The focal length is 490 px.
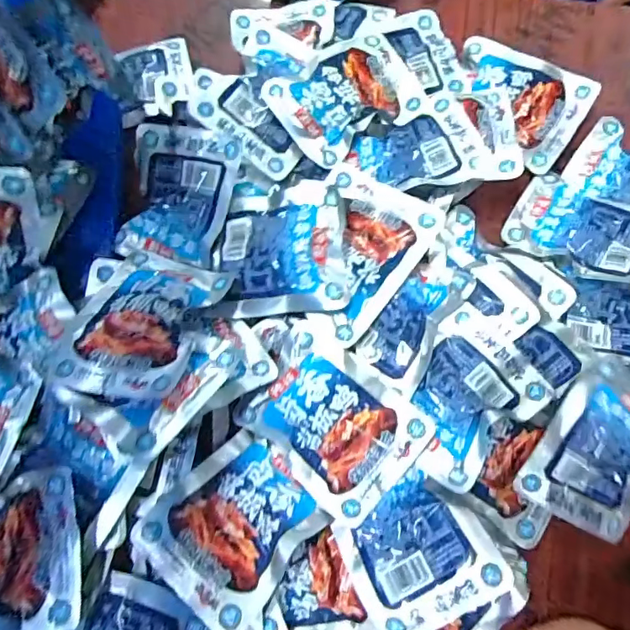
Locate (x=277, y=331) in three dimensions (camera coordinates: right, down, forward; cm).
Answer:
(-3.0, 1.3, 38.9)

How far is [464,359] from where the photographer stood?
376mm

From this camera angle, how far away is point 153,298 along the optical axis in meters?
0.352

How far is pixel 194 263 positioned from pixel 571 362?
0.309 m

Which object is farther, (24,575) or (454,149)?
(454,149)

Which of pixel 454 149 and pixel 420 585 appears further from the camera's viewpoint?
pixel 454 149

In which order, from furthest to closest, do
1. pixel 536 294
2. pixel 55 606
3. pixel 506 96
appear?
1. pixel 506 96
2. pixel 536 294
3. pixel 55 606

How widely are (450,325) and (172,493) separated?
243 mm

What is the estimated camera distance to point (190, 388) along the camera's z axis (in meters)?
0.326

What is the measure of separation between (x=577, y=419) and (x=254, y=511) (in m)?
0.253

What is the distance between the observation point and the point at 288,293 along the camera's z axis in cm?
37.0

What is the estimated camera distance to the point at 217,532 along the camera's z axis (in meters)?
0.334

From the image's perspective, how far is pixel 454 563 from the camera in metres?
0.329

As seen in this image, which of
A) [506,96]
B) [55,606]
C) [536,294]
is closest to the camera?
[55,606]

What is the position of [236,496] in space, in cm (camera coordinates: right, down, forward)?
(-5.6, 12.9, 34.6)

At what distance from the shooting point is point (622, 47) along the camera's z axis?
0.472 metres

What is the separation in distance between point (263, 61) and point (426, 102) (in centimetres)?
14.7

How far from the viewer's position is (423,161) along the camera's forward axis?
40.8cm

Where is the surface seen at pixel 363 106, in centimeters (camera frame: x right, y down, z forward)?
(4.2, -18.0, 42.0)

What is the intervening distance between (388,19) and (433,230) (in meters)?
0.224

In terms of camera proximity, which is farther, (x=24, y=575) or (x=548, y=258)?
(x=548, y=258)

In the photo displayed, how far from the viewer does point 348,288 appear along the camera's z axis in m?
0.366

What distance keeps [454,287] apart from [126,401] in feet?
0.826
